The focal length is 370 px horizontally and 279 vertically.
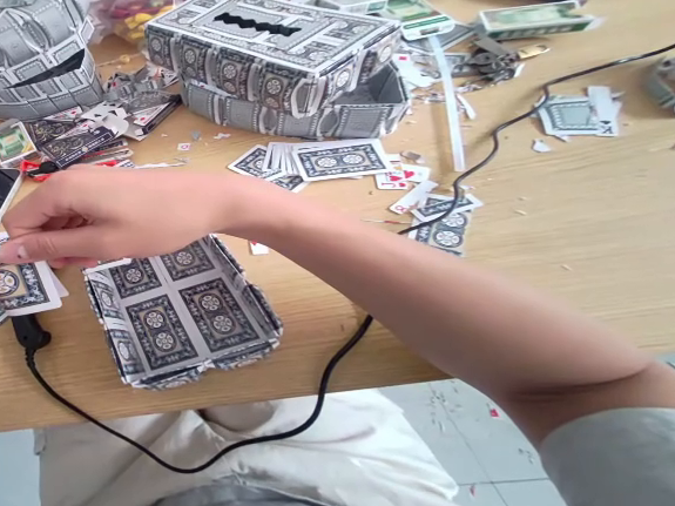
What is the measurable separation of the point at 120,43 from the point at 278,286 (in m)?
0.570

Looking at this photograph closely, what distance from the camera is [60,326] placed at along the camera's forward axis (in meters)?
0.314

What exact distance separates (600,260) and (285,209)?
1.077 feet

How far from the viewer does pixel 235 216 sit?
185 millimetres

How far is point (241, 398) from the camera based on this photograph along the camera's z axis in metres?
0.338

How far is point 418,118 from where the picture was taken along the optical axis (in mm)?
487

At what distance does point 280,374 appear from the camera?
35.0cm

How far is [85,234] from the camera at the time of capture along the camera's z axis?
0.157 m

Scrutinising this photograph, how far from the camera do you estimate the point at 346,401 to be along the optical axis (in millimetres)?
496

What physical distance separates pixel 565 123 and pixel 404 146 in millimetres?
139

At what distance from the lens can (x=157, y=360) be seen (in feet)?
1.068

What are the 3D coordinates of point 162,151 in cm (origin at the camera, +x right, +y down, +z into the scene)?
(-18.8, -16.3, 41.7)

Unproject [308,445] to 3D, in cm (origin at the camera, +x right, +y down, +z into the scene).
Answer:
(-3.3, 24.3, 43.6)

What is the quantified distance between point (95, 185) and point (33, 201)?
38 mm

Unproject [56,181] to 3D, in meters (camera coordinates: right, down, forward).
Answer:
(-0.126, -0.043, 0.145)

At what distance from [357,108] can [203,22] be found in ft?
0.684

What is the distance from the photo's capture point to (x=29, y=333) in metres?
0.283
